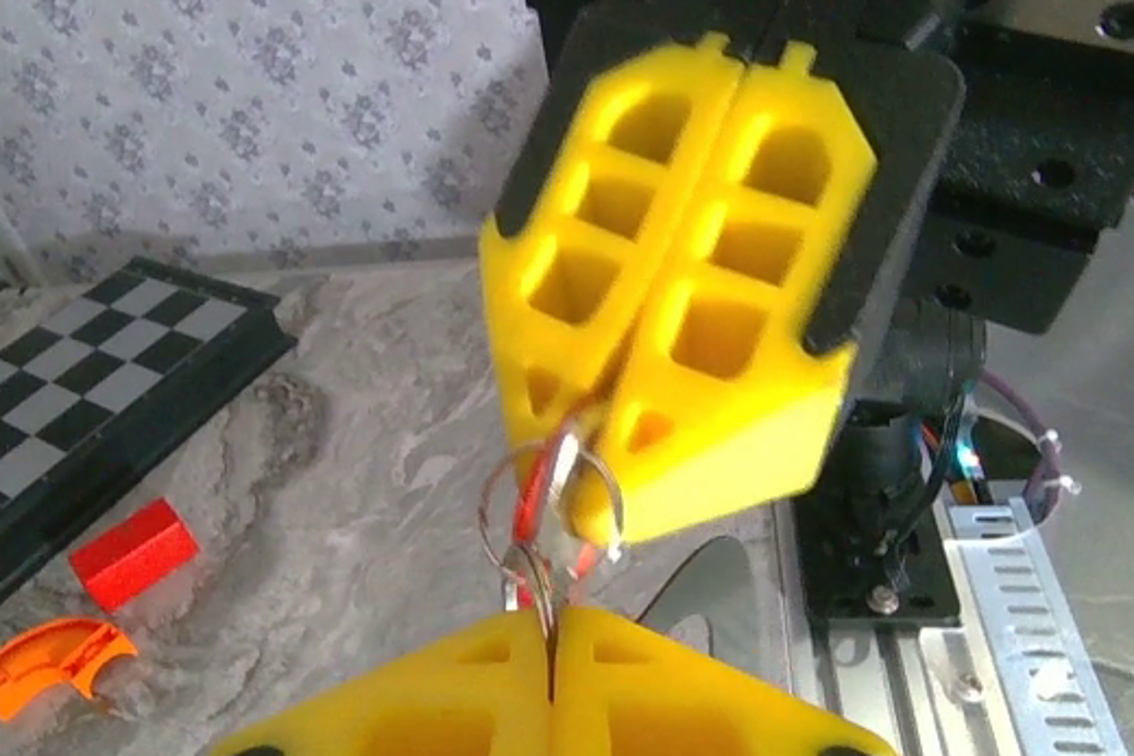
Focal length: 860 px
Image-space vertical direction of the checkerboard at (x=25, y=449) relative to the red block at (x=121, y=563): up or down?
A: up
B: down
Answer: A
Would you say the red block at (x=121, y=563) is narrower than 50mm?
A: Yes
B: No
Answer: A
